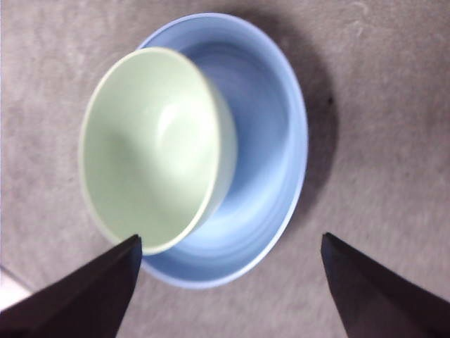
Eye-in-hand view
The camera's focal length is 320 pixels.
- If the two vertical halves of the frame changed places, would the part of the bowl seen at (157, 162) be found to the left of the centre line?
- no
- Suppose a half-photo thumbnail must exclude the part of the bowl seen at (157, 162). Which half, right or left, should it show?
- right
